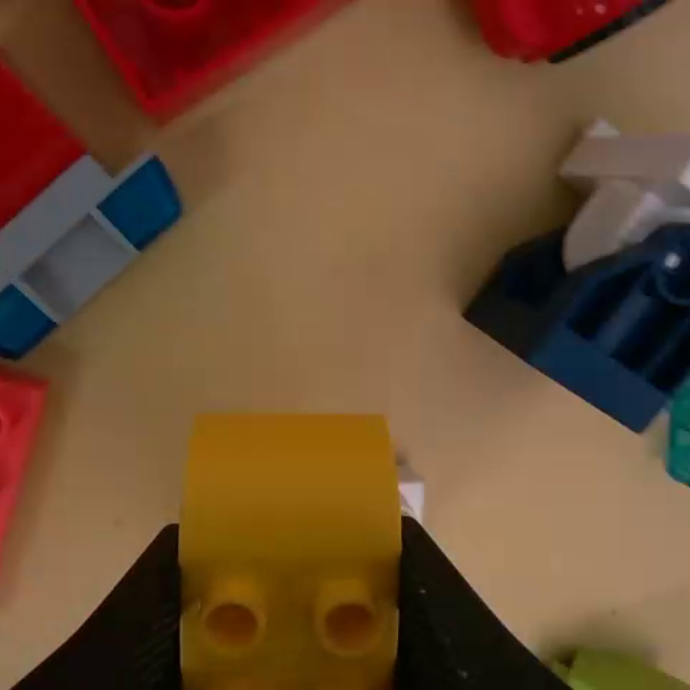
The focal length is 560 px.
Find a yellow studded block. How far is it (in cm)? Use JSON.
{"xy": [292, 542], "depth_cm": 8.1}
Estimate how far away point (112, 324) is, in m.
0.125
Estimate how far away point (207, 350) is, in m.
0.130
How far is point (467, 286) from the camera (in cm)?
13.5
